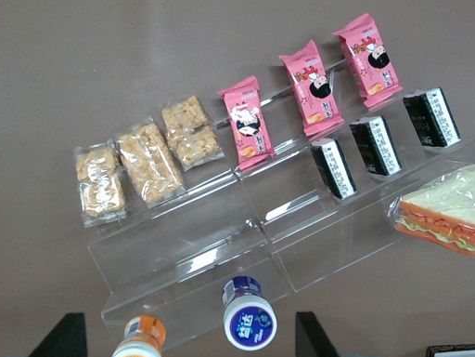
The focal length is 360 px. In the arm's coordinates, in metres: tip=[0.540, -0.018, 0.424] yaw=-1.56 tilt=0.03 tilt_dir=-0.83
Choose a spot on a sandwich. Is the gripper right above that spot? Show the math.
Sandwich: pixel (458, 211)
Going straight down, the gripper lands at: (206, 197)
Gap right in the image ≈ 0.268 m
Gap up in the image ≈ 0.004 m
Image right, in the arm's axes = (cos(yaw), sin(yaw)) = (cos(-1.56), sin(-1.56)) = (0.011, -1.000)
Image up, in the arm's axes = (-sin(yaw), cos(yaw)) = (1.000, 0.011)
Move = gap right * image right + gap up * image up = 0.268 * (0.011, -1.000) + 0.004 * (1.000, 0.011) = (0.007, -0.268) m
Goal = tip + move = (0.540, -0.018) + (0.007, -0.268) = (0.547, -0.286) m
Distance to move = sqrt(0.007^2 + (-0.268)^2) = 0.268 m
Lined up (within 0.02 m)? 0.268 >= 0.02, so no
